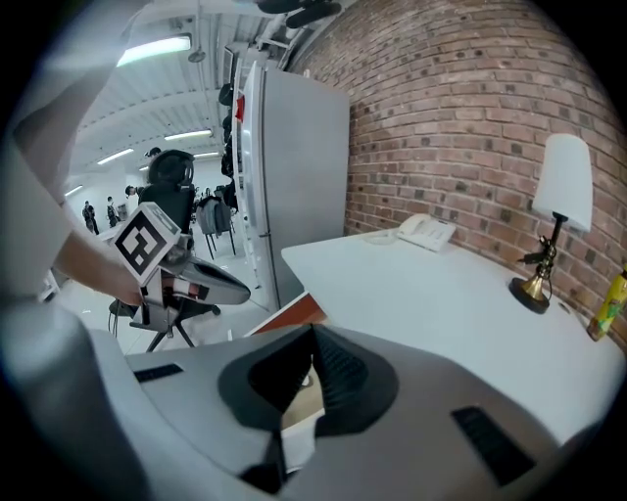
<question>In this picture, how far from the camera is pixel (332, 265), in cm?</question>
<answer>Around 33.1 centimetres.</answer>
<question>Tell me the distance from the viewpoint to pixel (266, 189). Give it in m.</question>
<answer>That's 0.639 metres.</answer>
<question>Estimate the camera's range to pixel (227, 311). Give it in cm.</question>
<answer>Its depth is about 111.2 centimetres.</answer>
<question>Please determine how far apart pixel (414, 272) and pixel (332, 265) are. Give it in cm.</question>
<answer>That's roughly 19.5 centimetres.</answer>
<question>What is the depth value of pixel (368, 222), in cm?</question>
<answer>Estimated at 85.6 centimetres.</answer>
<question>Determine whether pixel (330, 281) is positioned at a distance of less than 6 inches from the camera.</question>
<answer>nope</answer>
